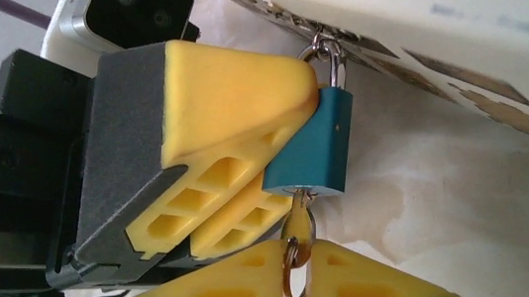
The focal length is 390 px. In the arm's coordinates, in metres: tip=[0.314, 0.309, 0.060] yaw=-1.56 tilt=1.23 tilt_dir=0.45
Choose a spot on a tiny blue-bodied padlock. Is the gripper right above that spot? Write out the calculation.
Tiny blue-bodied padlock: pixel (317, 140)
Where the gripper would land: (418, 282)
Gap right in the picture ≈ 0.016 m, after correcting for the viewing angle (in raw pixels, the point is left of the landing spot)
Gap up in the picture ≈ 0.024 m
Picture right, in the arm's axes = (cos(yaw), sin(yaw)) = (cos(-1.56), sin(-1.56)) = (0.011, -1.000)
Picture up, in the arm's axes = (-sin(yaw), cos(yaw)) = (1.000, 0.011)
Move = gap right × picture right + gap up × picture up = 0.016 × (0.011, -1.000) + 0.024 × (1.000, 0.011) = (0.024, -0.016) m
Goal = tip + move = (0.314, 0.309) + (0.024, -0.016) = (0.338, 0.293) m
Distance to move = √(0.024² + (-0.016)²) = 0.029 m
Lined up (within 0.02 m)? 0.029 ≥ 0.02, so no
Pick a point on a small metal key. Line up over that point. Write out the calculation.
Small metal key: pixel (301, 217)
Where the gripper would land: (418, 282)
Gap right in the picture ≈ 0.002 m
Gap up in the picture ≈ 0.011 m
Picture right, in the arm's axes = (cos(yaw), sin(yaw)) = (cos(-1.56), sin(-1.56)) = (0.011, -1.000)
Picture up, in the arm's axes = (-sin(yaw), cos(yaw)) = (1.000, 0.011)
Move = gap right × picture right + gap up × picture up = 0.002 × (0.011, -1.000) + 0.011 × (1.000, 0.011) = (0.011, -0.002) m
Goal = tip + move = (0.314, 0.309) + (0.011, -0.002) = (0.325, 0.307) m
Distance to move = √(0.011² + (-0.002)²) = 0.011 m
Lined up already (within 0.02 m)? 0.011 < 0.02, so yes
